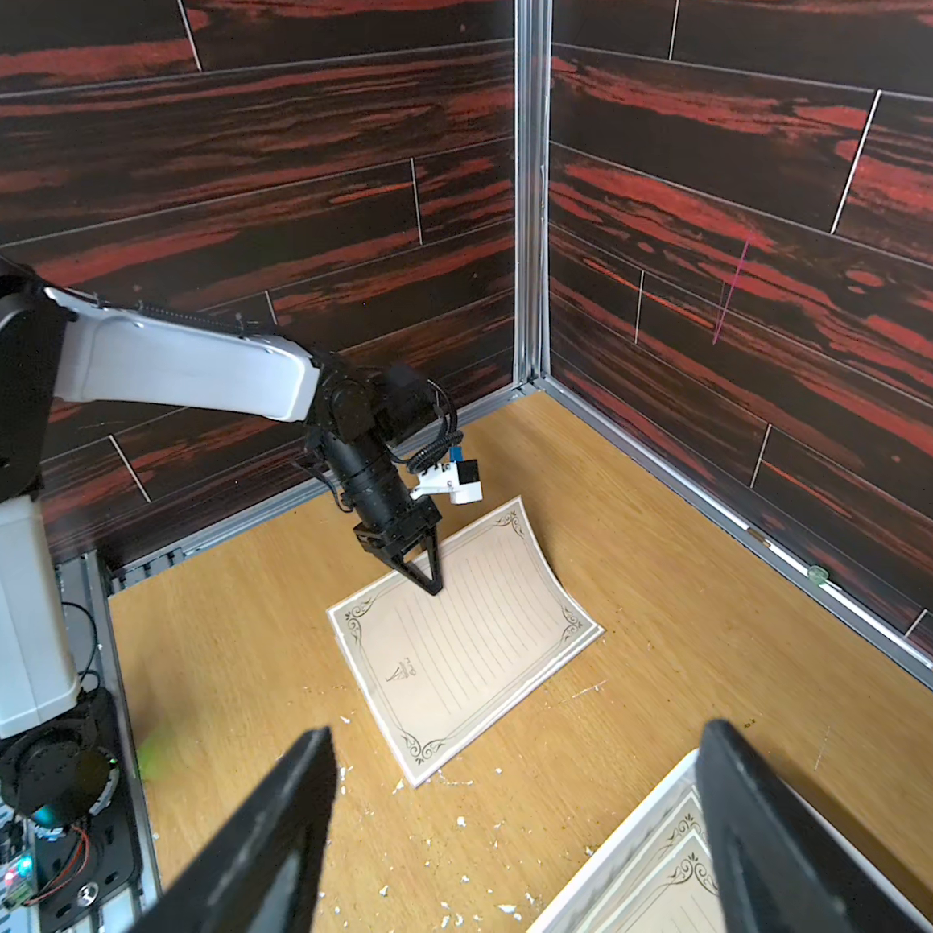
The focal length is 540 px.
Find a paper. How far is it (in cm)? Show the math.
Location: (447, 656)
Edge pixels: (367, 701), (559, 585)
Apparent size = sqrt((559 - 367)^2 + (701 - 585)^2) = 224 px
Real size ≈ 25.4 cm
Distance from the camera = focal length * real size / apparent size = 540 * 25.4 / 224 = 61.2 cm
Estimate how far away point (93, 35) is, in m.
0.489
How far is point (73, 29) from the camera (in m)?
0.479
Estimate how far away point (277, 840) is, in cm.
7.2
